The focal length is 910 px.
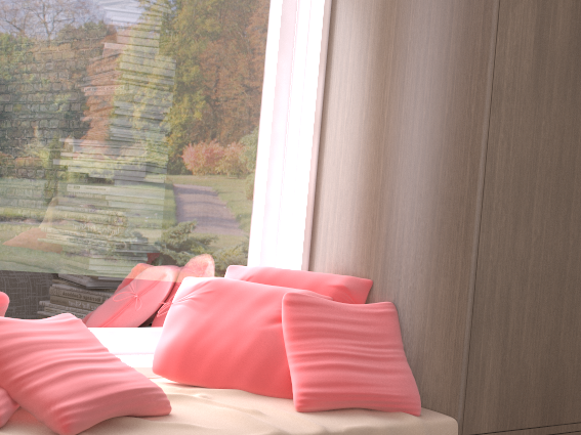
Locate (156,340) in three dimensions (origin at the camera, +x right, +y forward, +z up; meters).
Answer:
(-0.38, 2.58, -0.35)

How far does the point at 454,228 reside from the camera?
240 centimetres

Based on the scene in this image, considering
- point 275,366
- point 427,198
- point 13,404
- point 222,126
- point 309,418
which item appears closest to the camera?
point 13,404

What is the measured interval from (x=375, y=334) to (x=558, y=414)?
63 cm

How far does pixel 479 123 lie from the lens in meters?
2.36

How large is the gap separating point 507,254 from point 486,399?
15.0 inches

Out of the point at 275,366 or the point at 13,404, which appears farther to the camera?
the point at 275,366

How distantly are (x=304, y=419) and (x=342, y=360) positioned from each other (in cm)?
24

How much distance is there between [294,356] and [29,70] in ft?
3.28

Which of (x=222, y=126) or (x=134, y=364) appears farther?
(x=222, y=126)

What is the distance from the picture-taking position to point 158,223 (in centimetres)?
258

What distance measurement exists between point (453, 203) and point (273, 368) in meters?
0.63

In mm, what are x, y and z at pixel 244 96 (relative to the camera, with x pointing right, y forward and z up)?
(-140, 2757, 367)

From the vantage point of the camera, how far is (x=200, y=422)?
199cm

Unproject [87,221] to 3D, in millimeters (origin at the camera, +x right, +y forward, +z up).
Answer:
(-551, 2430, -11)

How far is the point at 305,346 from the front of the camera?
91.1 inches

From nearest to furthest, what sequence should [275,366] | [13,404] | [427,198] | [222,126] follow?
1. [13,404]
2. [275,366]
3. [427,198]
4. [222,126]

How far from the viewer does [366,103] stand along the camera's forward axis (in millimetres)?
2664

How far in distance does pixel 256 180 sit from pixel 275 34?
459mm

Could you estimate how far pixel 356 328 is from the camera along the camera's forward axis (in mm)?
2395

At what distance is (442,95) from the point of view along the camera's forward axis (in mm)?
2457

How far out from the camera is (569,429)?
2.68 metres

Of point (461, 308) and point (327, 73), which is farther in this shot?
point (327, 73)
